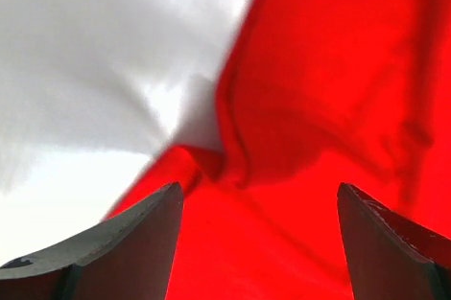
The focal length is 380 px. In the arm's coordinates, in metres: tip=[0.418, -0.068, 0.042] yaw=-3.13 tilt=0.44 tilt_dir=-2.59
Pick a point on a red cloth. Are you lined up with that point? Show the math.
Red cloth: pixel (395, 68)
Going straight down, the gripper lands at: (235, 149)
Error right in the image ≈ 0.080 m
Error up in the image ≈ 0.025 m
Image right, in the arm's axes = (cos(yaw), sin(yaw)) = (cos(-3.13), sin(-3.13)) = (-1.000, -0.012)
Image up, in the arm's axes = (-sin(yaw), cos(yaw)) = (0.012, -1.000)
Move = error right * image right + error up * image up = 0.080 * (-1.000, -0.012) + 0.025 * (0.012, -1.000) = (-0.080, -0.026) m
New position = tip + move = (0.418, -0.068) + (-0.080, -0.026) = (0.338, -0.094) m
Length of the move = sqrt((-0.080)^2 + (-0.026)^2) = 0.084 m
Lined up (within 0.02 m)? 0.084 >= 0.02, so no
